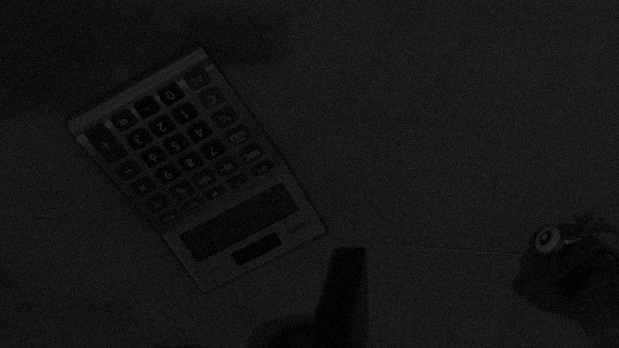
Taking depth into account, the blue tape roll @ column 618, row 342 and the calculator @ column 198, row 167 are 11.6 inches apart.
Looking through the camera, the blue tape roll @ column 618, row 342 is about 16.7 inches away.
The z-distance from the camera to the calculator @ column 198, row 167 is 17.9 inches.
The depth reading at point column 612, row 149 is 18.1 inches.
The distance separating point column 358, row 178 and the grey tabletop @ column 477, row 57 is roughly 4.5 inches.
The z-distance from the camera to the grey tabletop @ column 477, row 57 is 16.9 inches.
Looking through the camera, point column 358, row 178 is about 18.8 inches away.
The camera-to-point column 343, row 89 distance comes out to 17.4 inches.
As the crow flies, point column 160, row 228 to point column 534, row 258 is 10.6 inches.
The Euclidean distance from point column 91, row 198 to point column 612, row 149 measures 14.0 inches.
